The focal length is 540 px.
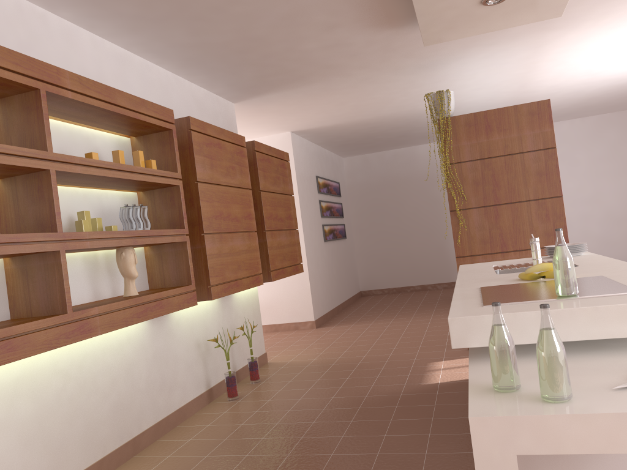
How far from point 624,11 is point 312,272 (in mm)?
4328

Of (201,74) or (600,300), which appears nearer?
(600,300)

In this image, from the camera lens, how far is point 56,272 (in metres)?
2.27

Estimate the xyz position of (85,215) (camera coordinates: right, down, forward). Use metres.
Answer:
(-1.12, -0.09, 2.67)

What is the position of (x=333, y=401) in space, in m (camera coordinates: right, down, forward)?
(0.14, 1.13, 3.69)

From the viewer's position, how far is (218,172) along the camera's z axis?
381 centimetres

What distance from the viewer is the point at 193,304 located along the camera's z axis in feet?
10.7

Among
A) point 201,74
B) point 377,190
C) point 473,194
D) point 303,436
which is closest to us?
point 303,436

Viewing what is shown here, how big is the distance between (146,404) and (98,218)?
1.22 meters

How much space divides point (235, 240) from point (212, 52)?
1333mm

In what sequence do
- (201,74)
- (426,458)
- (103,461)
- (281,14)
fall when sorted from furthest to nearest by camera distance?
1. (201,74)
2. (281,14)
3. (103,461)
4. (426,458)

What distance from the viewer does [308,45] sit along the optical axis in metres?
3.91

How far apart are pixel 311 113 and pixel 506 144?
229 cm

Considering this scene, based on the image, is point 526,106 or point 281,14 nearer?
point 281,14

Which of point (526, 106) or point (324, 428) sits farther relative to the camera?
point (526, 106)

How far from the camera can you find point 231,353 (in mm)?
4478

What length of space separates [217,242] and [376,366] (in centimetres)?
177

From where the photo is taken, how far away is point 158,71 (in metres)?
3.93

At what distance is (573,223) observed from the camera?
871cm

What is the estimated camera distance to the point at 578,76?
19.2ft

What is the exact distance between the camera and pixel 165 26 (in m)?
3.28

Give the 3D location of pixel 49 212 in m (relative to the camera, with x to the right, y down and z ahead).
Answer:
(-1.11, -0.10, 2.27)

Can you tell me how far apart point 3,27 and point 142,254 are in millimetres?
1401
